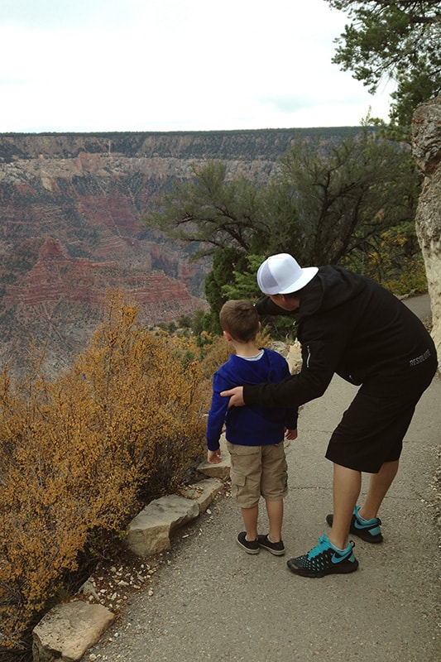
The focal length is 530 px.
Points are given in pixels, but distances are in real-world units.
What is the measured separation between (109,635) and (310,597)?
39.8 inches

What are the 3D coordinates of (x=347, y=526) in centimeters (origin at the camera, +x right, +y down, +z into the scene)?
(65, 101, 271)

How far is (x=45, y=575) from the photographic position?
2646 mm

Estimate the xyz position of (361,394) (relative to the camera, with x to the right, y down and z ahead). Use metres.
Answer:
(0.68, 0.31, 2.54)

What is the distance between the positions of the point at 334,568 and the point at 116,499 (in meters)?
1.28

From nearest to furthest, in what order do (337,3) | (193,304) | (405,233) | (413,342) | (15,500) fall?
(413,342)
(15,500)
(337,3)
(405,233)
(193,304)

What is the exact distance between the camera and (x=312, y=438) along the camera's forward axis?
5.05 m

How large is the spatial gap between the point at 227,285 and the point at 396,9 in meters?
8.70

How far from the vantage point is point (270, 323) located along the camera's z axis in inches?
632

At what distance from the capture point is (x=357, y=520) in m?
3.18

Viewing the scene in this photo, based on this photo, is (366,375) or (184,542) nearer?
(366,375)

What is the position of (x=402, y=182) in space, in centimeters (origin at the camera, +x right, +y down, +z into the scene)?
(594, -485, 1720)

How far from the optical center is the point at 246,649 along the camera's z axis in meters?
2.40

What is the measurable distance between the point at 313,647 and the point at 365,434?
99 centimetres

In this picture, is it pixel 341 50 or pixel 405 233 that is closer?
pixel 341 50

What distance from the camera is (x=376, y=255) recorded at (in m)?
19.7

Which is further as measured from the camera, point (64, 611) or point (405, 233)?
point (405, 233)

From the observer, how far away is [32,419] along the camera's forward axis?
4070mm

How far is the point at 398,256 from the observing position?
67.2 feet

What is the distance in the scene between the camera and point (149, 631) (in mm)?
2559

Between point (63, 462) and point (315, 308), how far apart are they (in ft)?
5.74

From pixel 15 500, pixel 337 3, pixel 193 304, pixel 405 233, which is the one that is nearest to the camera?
pixel 15 500

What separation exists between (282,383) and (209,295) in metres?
17.9
